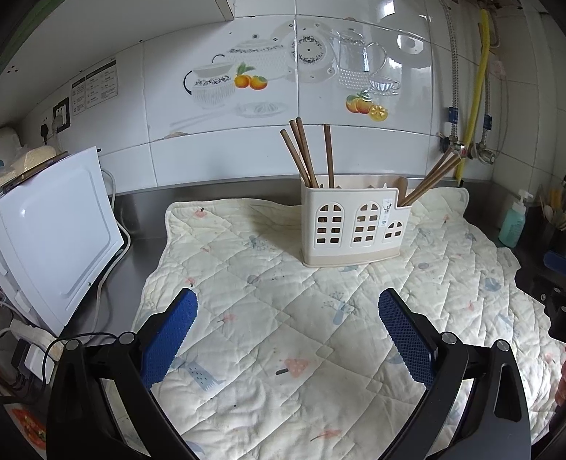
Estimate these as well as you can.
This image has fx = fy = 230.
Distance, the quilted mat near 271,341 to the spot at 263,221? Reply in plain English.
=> distance from the quilted mat near 271,341 to the spot at 263,221 is roughly 27.3 centimeters
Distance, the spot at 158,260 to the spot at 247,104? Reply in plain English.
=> distance from the spot at 158,260 to the spot at 247,104 is roughly 37.1 centimeters
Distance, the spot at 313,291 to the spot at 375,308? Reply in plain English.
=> distance from the spot at 313,291 to the spot at 375,308 is roughly 9.8 centimeters
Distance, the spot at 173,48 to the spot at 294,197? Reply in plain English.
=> distance from the spot at 173,48 to the spot at 294,197 is roughly 42.7 centimeters
